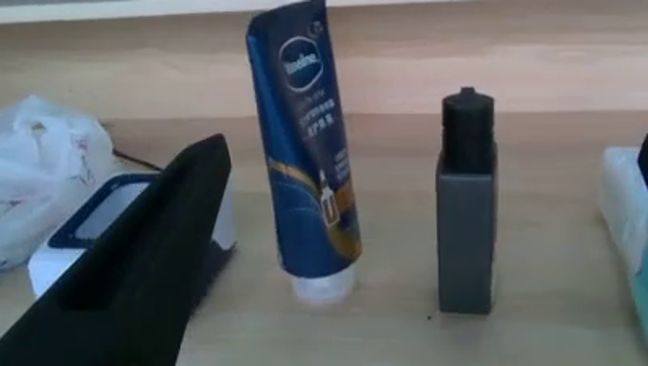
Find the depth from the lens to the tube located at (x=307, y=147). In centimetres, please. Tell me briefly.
32.1 centimetres from the camera.

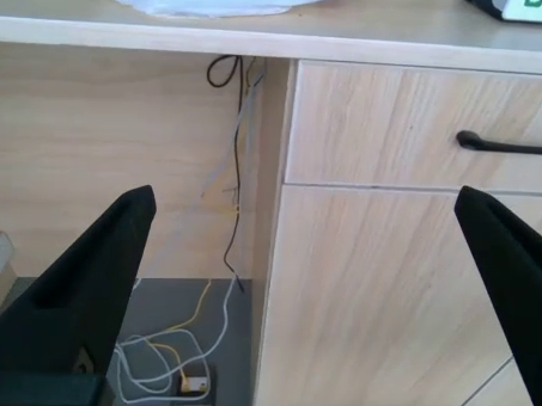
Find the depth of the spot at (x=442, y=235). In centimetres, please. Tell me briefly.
46.0 centimetres from the camera.

